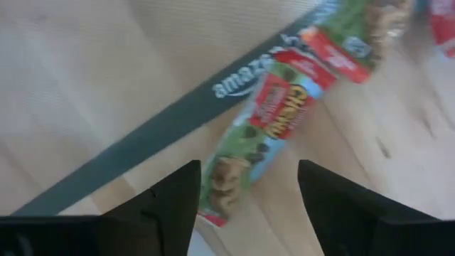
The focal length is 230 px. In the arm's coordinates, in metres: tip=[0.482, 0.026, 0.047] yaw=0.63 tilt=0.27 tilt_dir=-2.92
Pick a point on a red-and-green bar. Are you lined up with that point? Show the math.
Red-and-green bar: at (274, 116)
Spot straight below the gripper: (258, 147)
Gap right in the picture ≈ 0.008 m
Gap up in the picture ≈ 0.019 m
Picture right, in the arm's axes = (cos(yaw), sin(yaw)) = (cos(0.63), sin(0.63)) = (0.808, 0.589)
Picture up, in the arm's axes = (-sin(yaw), cos(yaw)) = (-0.589, 0.808)
Move = gap right × picture right + gap up × picture up = 0.008 × (0.808, 0.589) + 0.019 × (-0.589, 0.808) = (-0.005, 0.020) m
New position = tip + move = (0.482, 0.026) + (-0.005, 0.020) = (0.477, 0.046) m
Distance to move = √((-0.005)² + 0.020²) = 0.021 m
Lined up (within 0.02 m)? 0.021 ≥ 0.02, so no
